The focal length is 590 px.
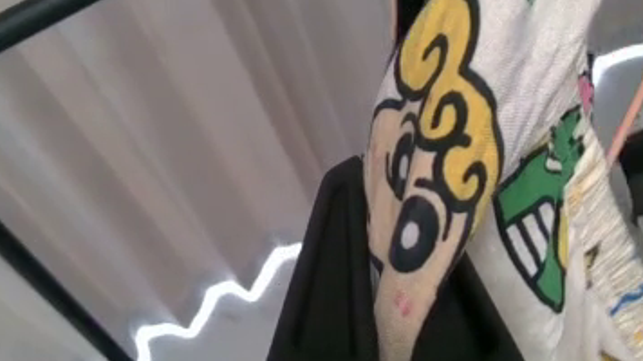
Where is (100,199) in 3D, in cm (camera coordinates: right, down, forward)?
(-47.6, 4.0, 125.8)

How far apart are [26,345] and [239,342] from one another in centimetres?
51.0

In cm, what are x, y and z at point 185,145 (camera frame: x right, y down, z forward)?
(-29.9, -7.7, 128.4)

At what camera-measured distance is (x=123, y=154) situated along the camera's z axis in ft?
4.019

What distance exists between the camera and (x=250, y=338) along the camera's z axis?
1.540 meters

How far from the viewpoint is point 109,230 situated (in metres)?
1.313

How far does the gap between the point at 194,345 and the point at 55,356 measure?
1.119 ft

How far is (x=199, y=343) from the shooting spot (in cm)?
155.9

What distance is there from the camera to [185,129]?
1259mm

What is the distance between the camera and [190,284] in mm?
1547

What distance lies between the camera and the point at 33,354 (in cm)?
138.8

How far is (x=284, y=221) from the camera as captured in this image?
1.583 metres

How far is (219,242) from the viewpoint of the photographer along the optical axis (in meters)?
1.509

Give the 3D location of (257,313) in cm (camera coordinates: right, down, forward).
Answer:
(-17.5, 35.8, 158.3)
